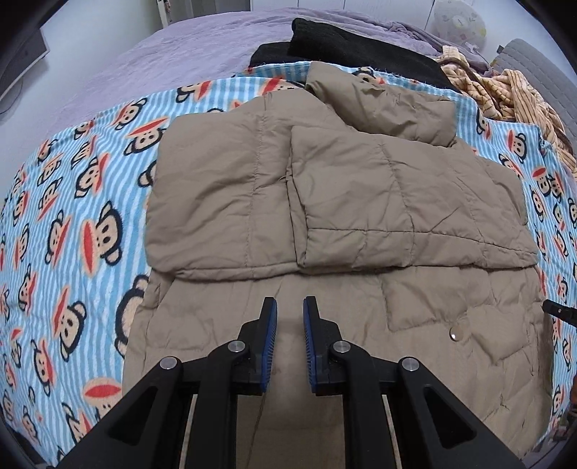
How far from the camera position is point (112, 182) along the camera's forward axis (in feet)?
0.673

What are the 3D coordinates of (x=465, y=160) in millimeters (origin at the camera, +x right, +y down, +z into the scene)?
(230, -115, 211)

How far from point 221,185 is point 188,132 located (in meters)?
0.074

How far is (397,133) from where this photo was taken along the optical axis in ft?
0.760

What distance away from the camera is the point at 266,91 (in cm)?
27.6

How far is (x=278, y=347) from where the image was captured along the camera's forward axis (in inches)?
5.43

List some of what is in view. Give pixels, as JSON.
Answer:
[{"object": "monkey-print fleece blanket", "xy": [71, 224]}]

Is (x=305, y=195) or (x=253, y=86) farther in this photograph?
(x=253, y=86)

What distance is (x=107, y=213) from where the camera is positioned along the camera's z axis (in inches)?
7.54

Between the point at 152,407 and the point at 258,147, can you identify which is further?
the point at 258,147

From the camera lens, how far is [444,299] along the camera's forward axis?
0.501ft

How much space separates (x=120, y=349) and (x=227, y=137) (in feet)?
0.713

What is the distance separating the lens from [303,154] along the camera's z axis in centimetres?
18.4

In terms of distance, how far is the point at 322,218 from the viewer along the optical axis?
16.2cm

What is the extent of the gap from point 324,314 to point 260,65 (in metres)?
0.362

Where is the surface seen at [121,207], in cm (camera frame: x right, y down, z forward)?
(-18.9, -4.4, 19.4)

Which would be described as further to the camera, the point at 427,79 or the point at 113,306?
the point at 427,79

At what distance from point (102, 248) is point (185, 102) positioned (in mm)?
247
